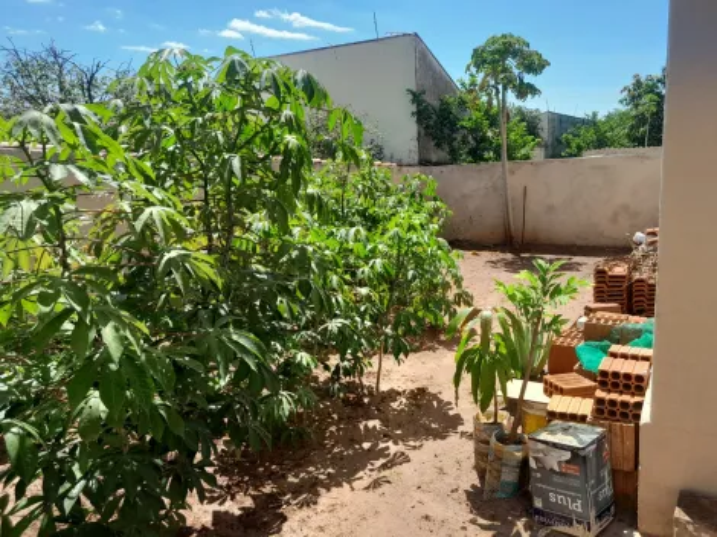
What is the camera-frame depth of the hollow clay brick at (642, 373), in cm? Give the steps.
Opposite edges: (642, 361), (642, 385)
Real size across the view ≈ 11.8 cm
Apparent size = 385 − 361 = 24 px
Focal length ≈ 520 px
Depth = focal length × real size ÷ apparent size = 520 × 11.8 ÷ 24 = 255.7 cm
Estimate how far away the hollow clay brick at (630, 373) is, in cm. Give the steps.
Opposite edges: (633, 359), (625, 383)
Real size across the view ≈ 12.2 cm
Apparent size = √((633 − 625)² + (383 − 359)²) = 25 px
Depth = focal length × real size ÷ apparent size = 520 × 12.2 ÷ 25 = 253.8 cm
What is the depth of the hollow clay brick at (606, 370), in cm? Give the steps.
Opposite edges: (607, 357), (598, 380)
Real size across the view ≈ 12.8 cm
Apparent size = √((607 − 598)² + (380 − 357)²) = 25 px
Depth = focal length × real size ÷ apparent size = 520 × 12.8 ÷ 25 = 266.2 cm
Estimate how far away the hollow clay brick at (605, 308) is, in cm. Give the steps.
Opposite edges: (583, 309), (621, 307)
Real size across the view ≈ 32.0 cm
Apparent size = √((621 − 583)² + (309 − 307)²) = 38 px
Depth = focal length × real size ÷ apparent size = 520 × 32.0 ÷ 38 = 437.9 cm
